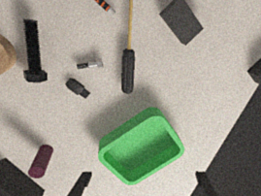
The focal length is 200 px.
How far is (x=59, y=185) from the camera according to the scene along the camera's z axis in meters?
0.379

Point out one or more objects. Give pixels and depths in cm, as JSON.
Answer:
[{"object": "tray", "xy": [140, 146], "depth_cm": 35.9}, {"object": "cylinder", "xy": [41, 161], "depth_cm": 30.5}, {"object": "bolt", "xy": [91, 64], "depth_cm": 28.9}, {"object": "screwdriver", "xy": [128, 54], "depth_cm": 28.1}, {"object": "plug", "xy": [77, 87], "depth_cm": 30.3}, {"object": "block", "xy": [181, 20], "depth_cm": 26.4}]

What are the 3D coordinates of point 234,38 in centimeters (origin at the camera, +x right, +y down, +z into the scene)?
(16.0, -8.9, 30.0)

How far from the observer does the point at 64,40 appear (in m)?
0.285

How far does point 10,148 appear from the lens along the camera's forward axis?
13.37 inches

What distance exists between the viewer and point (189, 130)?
358 millimetres

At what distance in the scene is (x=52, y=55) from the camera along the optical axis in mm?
291

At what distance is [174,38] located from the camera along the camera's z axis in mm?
294

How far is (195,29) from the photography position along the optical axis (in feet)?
0.882

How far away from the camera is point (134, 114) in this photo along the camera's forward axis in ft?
1.100
